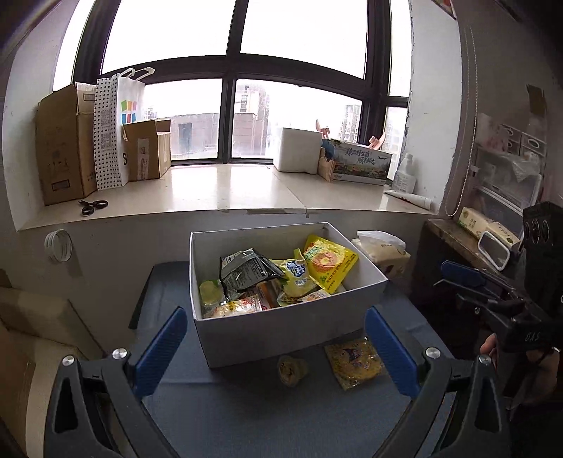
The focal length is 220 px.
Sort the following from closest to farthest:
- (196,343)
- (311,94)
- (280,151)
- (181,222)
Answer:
(196,343) → (181,222) → (280,151) → (311,94)

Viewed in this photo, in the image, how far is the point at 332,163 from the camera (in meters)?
0.743

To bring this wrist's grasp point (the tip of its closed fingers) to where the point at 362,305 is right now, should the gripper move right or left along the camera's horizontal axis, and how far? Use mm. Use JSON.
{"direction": "right", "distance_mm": 135}

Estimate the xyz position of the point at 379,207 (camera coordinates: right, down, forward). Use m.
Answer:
(0.307, -0.110, 0.591)

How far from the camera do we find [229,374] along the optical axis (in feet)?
0.898

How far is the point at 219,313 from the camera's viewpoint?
313mm

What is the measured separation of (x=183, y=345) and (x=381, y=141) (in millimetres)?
1002

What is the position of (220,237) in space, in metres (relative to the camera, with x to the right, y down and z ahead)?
(-0.108, -0.013, 0.400)

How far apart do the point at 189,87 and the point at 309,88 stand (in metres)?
0.559

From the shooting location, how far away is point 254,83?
777mm

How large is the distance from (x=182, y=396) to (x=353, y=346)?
277 millimetres

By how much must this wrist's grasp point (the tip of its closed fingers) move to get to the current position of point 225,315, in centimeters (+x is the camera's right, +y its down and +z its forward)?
(-7.7, 7.1, 17.6)

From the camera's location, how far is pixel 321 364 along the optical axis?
30.0 cm

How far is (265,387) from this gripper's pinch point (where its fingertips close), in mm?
216

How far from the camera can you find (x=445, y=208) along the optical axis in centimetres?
62.6

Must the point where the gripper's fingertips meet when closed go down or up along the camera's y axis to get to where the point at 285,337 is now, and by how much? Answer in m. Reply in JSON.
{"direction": "down", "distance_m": 0.097}

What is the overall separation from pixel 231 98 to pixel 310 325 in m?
0.923

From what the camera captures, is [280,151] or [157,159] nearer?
[157,159]

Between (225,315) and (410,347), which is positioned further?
(225,315)

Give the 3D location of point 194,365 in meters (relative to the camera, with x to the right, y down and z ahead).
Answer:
(-0.126, 0.184, 0.275)

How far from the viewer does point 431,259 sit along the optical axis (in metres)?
0.765

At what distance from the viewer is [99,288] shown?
45.9 centimetres

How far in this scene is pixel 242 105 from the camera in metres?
0.825

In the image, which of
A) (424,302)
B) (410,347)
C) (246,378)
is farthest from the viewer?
(424,302)

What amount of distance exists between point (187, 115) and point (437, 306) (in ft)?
5.595

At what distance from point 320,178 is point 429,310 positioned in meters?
0.979

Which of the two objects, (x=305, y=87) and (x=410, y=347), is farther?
(x=305, y=87)
